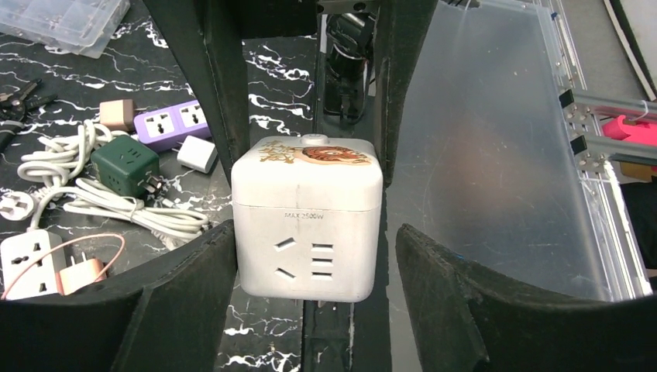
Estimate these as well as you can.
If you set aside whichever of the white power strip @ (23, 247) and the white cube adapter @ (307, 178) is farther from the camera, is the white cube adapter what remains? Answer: yes
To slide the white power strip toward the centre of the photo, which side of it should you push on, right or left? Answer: left
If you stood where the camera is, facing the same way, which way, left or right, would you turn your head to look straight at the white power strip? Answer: left
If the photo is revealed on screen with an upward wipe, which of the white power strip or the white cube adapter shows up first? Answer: the white power strip
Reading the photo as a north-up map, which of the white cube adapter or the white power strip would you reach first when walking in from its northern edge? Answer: the white cube adapter
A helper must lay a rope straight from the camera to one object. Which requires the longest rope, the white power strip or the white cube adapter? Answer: the white power strip
